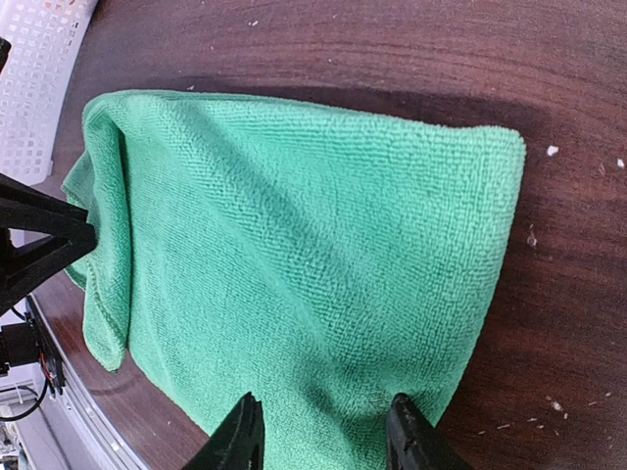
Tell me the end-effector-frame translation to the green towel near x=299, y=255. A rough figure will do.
left by 1 centimetre, up by 4 centimetres, forward by 2 centimetres
